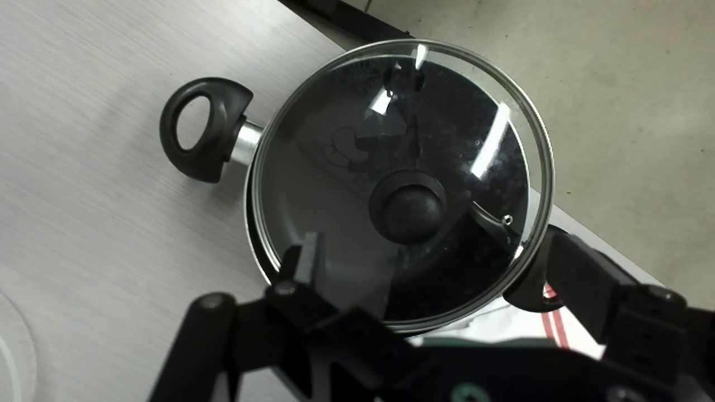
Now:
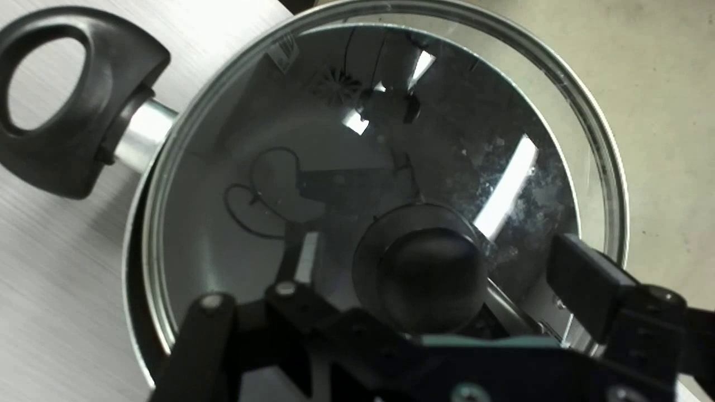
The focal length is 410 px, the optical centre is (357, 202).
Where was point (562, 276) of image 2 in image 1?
on the gripper
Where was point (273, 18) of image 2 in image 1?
[309, 40]
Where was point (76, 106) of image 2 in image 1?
[209, 134]
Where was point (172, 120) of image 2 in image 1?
[260, 134]
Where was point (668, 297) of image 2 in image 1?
on the gripper
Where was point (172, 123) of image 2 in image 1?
[260, 135]
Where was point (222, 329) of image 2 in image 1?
on the gripper
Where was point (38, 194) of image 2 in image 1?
[178, 178]
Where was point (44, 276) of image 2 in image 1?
[188, 227]
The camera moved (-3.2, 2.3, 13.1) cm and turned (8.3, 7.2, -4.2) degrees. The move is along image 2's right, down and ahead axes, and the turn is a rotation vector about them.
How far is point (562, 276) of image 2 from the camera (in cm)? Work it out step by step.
Same point in image 1: it moves with the camera, so can't triangulate
Depth: about 15.0 cm
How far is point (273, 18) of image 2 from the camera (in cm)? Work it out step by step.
Same point in image 1: (309, 40)
Lens distortion: small
Without the rotation = (309, 40) rotated by (-8.3, -7.2, 4.2) degrees = (269, 98)
Parallax in y = 98 - 18 = 80 px
Pixels from centre = 98 - 202 = -104 px
Depth = (focal length * move down - pixels from centre * move ahead) / parallax = (410 * 2.3 - (-104) * 13.1) / 80 = (943 - (-1362.4)) / 80 = 2305.4 / 80 = 28.8 cm
